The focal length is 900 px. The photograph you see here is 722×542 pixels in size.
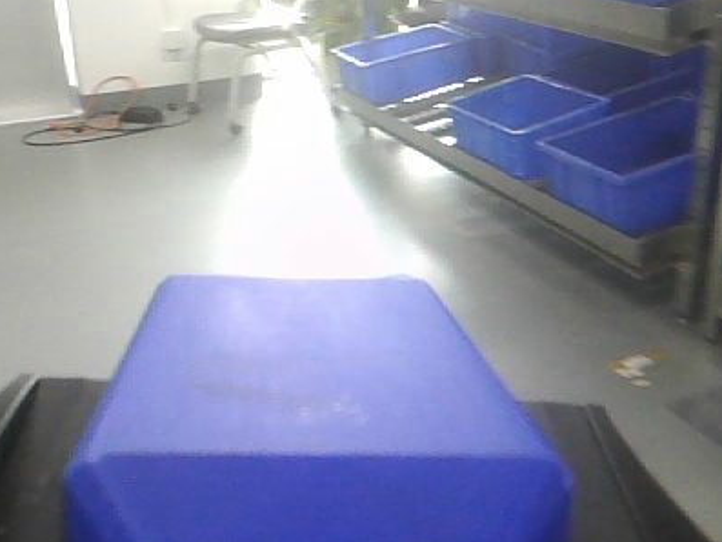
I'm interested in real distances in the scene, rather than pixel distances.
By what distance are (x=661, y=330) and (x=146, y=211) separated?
5.549ft

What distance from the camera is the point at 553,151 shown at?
234.4cm

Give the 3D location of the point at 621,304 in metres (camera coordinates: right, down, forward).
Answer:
(0.655, 0.085, 2.345)

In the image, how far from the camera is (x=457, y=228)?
283.0 cm

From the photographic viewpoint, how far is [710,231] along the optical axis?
6.840ft

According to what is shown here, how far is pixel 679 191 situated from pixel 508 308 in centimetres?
48.9

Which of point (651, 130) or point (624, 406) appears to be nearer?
point (624, 406)

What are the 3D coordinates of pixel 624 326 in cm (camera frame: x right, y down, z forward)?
(63.6, 13.4, 224.6)

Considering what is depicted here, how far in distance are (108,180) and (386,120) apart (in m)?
1.061

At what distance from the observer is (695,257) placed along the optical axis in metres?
2.138

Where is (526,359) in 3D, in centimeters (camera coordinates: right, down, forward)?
(38.1, 20.4, 212.3)

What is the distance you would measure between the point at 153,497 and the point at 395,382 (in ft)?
0.093

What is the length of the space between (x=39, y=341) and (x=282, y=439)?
90.67 inches

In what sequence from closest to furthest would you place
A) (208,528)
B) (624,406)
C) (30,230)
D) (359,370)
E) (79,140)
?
(208,528), (359,370), (624,406), (30,230), (79,140)

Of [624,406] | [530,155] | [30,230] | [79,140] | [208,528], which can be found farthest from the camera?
[79,140]

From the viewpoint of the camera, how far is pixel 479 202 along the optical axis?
301.6 centimetres

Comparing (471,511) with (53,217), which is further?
(53,217)

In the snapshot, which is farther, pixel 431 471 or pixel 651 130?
pixel 651 130

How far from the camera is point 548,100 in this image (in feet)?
9.129

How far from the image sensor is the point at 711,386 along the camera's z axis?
200.0 centimetres

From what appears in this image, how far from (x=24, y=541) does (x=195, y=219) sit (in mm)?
2917

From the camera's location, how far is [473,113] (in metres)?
2.841

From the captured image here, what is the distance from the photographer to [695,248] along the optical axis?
212.9 cm
